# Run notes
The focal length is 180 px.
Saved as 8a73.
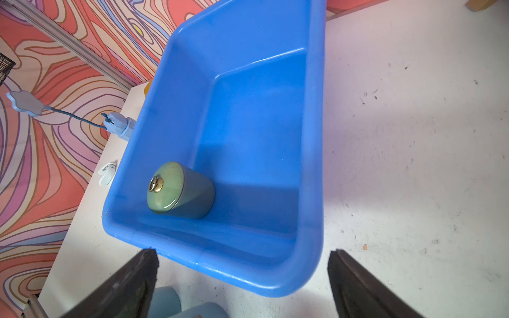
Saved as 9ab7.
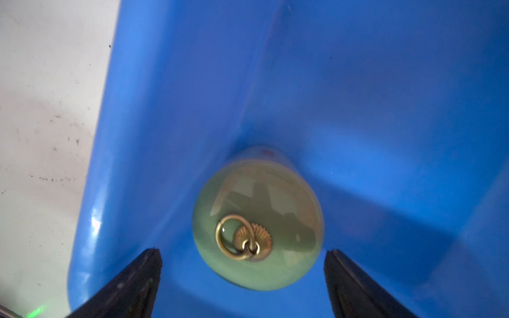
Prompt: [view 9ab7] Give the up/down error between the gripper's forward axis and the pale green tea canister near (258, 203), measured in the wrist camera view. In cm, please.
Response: Looks like 2.5 cm up.

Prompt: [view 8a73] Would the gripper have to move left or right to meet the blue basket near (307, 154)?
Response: It's right for the blue basket near (307, 154).

